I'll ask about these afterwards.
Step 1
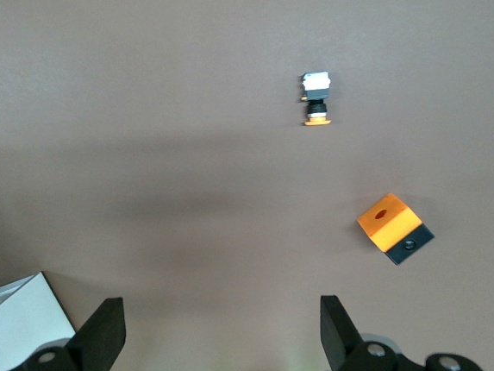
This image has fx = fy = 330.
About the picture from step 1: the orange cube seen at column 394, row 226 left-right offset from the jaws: right 233 mm
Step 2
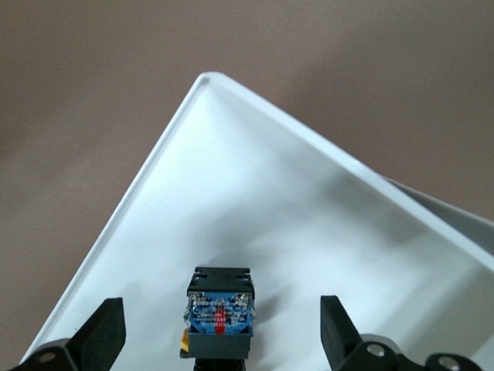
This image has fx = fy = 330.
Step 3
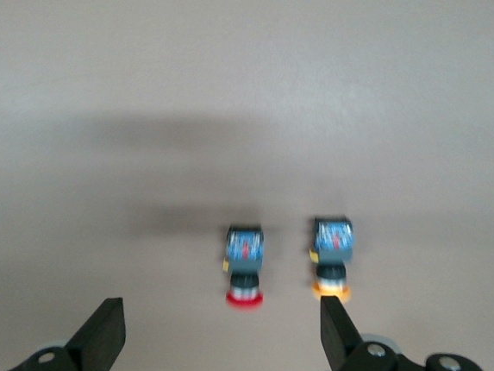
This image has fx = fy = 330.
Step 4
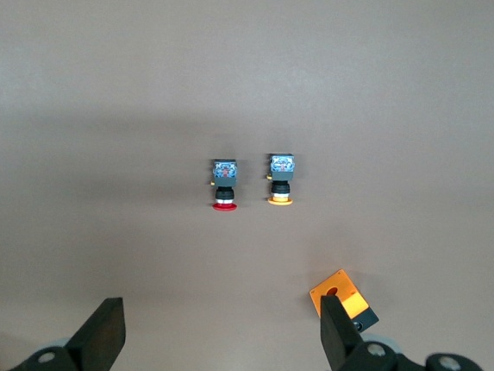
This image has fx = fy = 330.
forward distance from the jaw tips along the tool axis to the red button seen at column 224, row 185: 347 mm
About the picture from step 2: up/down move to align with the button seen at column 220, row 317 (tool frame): down 12 mm
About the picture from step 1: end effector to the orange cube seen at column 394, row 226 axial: 317 mm
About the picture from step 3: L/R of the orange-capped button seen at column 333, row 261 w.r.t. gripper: right
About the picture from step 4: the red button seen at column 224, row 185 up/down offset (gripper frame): up 13 mm
